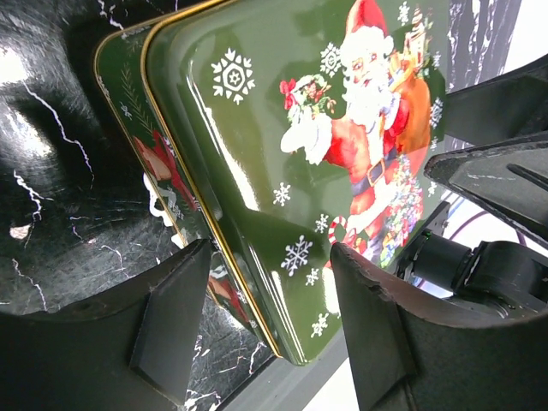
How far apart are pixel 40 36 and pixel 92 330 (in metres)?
0.106

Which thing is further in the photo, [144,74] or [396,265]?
[396,265]

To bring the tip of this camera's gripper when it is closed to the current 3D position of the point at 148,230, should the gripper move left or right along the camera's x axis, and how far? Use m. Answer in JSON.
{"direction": "left", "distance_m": 0.060}

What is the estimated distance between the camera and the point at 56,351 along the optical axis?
0.164 feet

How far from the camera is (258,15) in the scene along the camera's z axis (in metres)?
0.096

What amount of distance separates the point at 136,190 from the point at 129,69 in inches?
2.57

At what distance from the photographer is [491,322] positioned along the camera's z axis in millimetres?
66

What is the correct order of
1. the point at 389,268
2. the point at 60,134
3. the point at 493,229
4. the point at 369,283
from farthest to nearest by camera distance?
the point at 493,229 > the point at 389,268 > the point at 60,134 > the point at 369,283

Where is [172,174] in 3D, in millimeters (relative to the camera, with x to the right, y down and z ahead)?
(-37, -12, 120)

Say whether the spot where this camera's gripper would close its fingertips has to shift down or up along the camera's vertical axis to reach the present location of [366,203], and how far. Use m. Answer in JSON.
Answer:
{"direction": "up", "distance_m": 0.022}

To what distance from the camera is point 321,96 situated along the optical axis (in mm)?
123

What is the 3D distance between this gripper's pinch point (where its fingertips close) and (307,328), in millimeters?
42

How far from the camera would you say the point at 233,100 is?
0.098 m

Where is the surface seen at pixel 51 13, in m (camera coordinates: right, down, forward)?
(-0.074, -0.065, 0.110)

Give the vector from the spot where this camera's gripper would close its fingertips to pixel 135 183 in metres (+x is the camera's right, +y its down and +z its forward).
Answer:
(-0.061, -0.031, 0.000)

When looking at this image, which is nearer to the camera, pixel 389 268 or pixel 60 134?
pixel 60 134

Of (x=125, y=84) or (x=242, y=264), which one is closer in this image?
(x=125, y=84)

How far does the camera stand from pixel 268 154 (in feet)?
0.371

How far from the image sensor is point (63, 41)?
11.4cm

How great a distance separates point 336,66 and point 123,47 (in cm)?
7.3

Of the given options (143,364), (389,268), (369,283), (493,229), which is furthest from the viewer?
(493,229)

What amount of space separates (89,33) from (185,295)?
0.326 feet

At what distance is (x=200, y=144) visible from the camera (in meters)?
0.097

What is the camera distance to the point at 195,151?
100mm

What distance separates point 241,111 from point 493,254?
39.2 centimetres

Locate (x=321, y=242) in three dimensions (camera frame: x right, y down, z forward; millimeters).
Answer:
(21, 15, 149)

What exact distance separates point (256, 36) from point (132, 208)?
0.315ft
